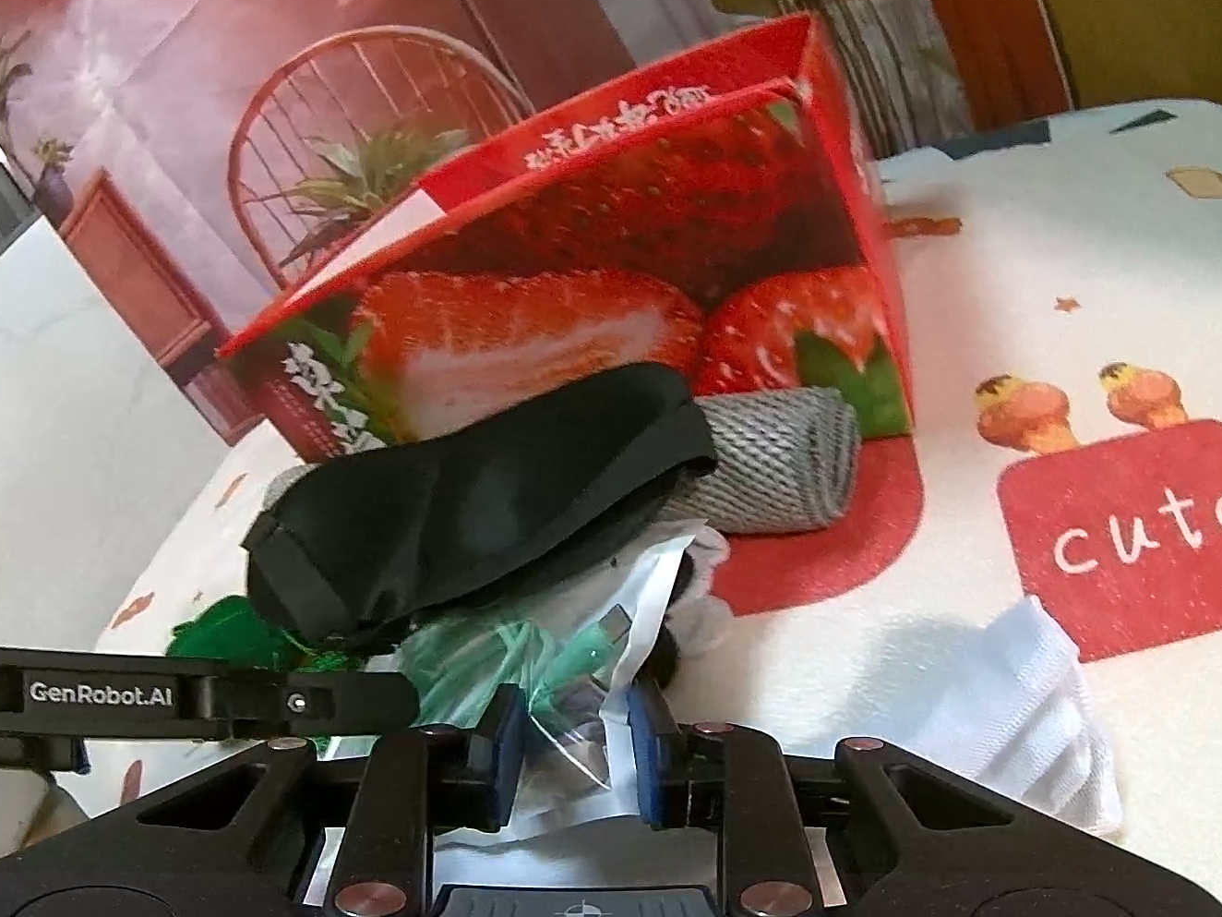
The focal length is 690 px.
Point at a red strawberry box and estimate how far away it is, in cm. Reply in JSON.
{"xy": [608, 260], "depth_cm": 21.1}
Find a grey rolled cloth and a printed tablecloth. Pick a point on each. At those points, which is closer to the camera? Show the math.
Grey rolled cloth: pixel (784, 464), depth: about 19.4 cm
Printed tablecloth: pixel (1070, 260), depth: about 24.0 cm
Comparison: 19.4 < 24.0
Closer: grey rolled cloth
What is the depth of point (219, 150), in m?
0.660
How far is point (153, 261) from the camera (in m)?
0.795
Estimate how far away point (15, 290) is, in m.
0.879
